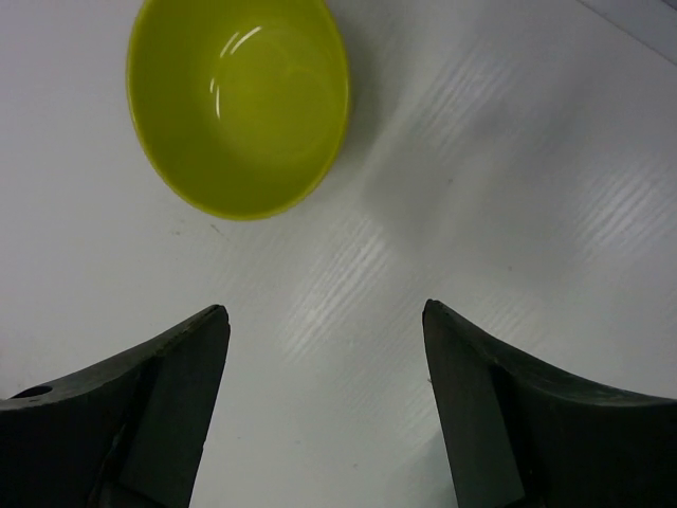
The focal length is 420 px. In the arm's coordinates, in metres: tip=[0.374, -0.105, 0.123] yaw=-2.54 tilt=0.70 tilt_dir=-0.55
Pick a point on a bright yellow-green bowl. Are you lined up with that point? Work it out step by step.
Bright yellow-green bowl: pixel (238, 90)
Going straight down, the gripper lands at: (386, 253)
Offset right in the image ≈ -0.079 m
Offset up in the image ≈ 0.088 m
Image right, in the arm's axes = (cos(yaw), sin(yaw)) = (cos(-2.54), sin(-2.54)) = (-0.824, -0.566)
Image up, in the arm's axes = (-sin(yaw), cos(yaw)) = (0.566, -0.824)
Move = offset right × image right + offset up × image up = -0.079 × (-0.824, -0.566) + 0.088 × (0.566, -0.824) = (0.115, -0.028) m
Target = tip + move = (0.374, -0.105) + (0.115, -0.028) = (0.489, -0.133) m
Length of the move = √(0.115² + (-0.028)²) = 0.118 m
Lined up (within 0.02 m)? 0.118 ≥ 0.02, so no
